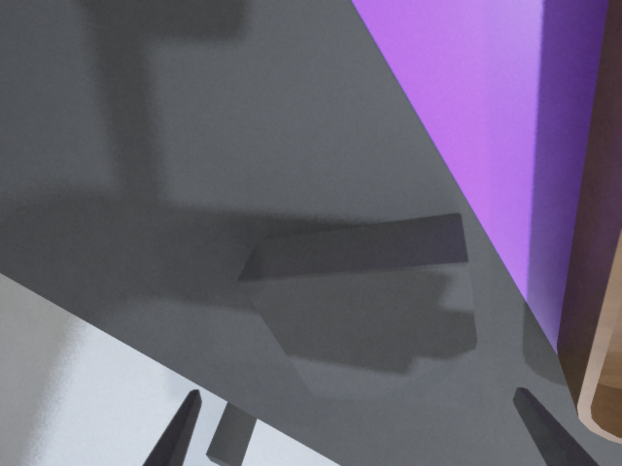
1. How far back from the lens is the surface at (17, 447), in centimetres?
~26.2 cm
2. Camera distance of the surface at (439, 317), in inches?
~4.6 in
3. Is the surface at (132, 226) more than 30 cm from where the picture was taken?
nope
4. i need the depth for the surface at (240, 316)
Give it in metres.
~0.194 m
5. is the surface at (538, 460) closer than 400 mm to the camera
yep
